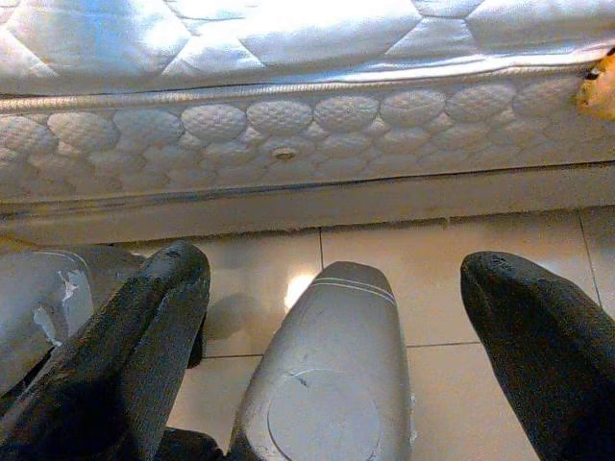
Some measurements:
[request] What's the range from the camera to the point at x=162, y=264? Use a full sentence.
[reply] The point at x=162, y=264 has a depth from the camera of 0.083 meters.
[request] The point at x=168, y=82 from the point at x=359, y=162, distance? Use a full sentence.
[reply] In the real scene, the point at x=168, y=82 and the point at x=359, y=162 are separated by 0.259 meters, point to point.
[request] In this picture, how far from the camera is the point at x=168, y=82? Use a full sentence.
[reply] The point at x=168, y=82 has a depth from the camera of 0.371 meters.
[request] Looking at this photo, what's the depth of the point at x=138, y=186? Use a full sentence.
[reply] The camera is separated from the point at x=138, y=186 by 0.553 meters.
